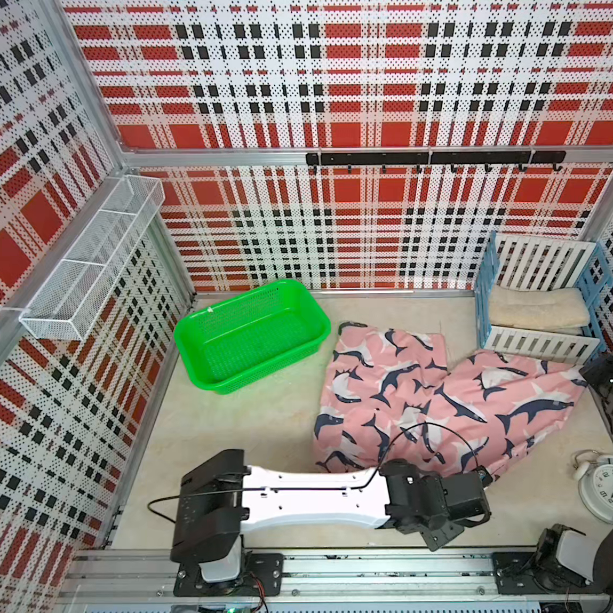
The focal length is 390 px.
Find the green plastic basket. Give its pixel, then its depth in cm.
(235, 344), 111.0 cm
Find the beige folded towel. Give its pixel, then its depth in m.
(521, 310), 1.100 m
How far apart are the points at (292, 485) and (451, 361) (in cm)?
70.9
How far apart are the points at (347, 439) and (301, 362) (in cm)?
26.7
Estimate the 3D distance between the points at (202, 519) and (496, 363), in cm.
78.0
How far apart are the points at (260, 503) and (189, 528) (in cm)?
9.2
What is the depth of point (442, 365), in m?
1.056
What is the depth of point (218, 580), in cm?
61.0
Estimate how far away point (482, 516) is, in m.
0.537
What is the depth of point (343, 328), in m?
1.124
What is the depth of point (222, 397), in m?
0.997
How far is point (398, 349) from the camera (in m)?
1.100
